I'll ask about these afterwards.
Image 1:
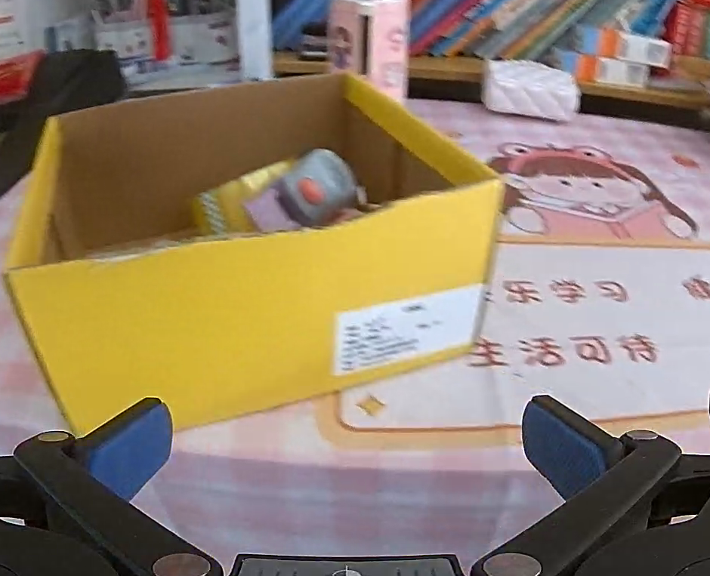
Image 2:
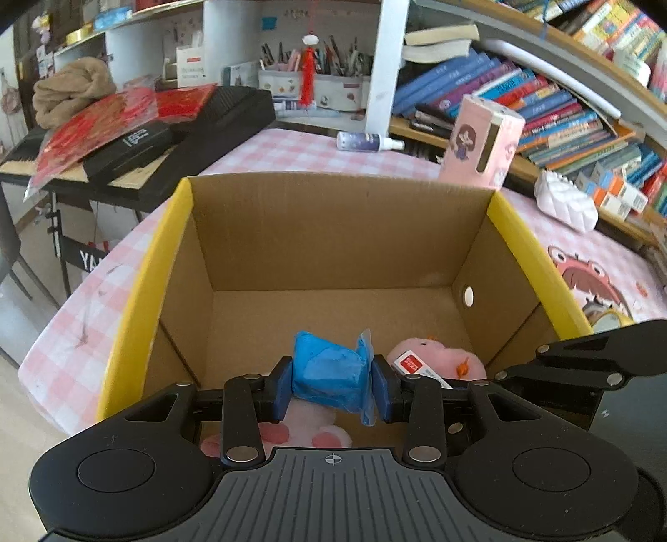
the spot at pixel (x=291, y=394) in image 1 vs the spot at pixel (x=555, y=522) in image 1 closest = the spot at pixel (x=555, y=522) in image 1
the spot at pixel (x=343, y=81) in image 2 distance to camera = 59.6 cm
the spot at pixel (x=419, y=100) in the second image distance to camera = 51.5 cm
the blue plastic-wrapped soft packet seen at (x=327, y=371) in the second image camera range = 13.6 cm
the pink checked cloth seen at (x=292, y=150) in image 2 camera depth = 48.8 cm
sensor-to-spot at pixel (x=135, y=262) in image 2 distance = 28.7 cm
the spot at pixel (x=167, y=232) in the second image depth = 15.8 cm
